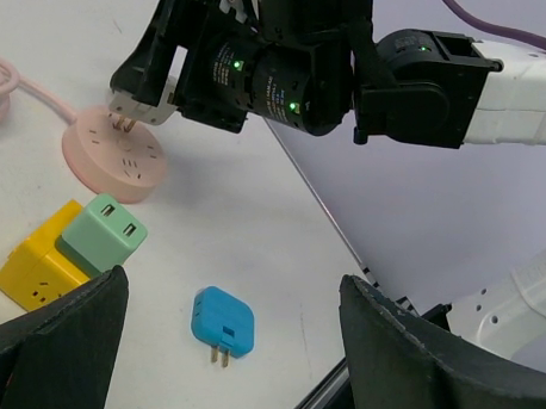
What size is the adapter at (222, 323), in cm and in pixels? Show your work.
Physical size: about 7.2 cm
Opposite edges: (201, 290), (243, 354)
Size in pixels = sqrt((243 - 201)^2 + (354 - 290)^2) = 77 px
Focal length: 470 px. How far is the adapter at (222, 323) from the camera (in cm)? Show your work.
Distance from the camera = focal length * physical size / size in pixels = 470 * 7.2 / 77 = 43.9 cm
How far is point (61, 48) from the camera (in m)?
0.519
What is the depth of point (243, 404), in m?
0.423
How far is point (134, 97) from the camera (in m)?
0.362
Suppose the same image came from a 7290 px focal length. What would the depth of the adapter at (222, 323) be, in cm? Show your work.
Distance from the camera = focal length * physical size / size in pixels = 7290 * 7.2 / 77 = 681.7 cm
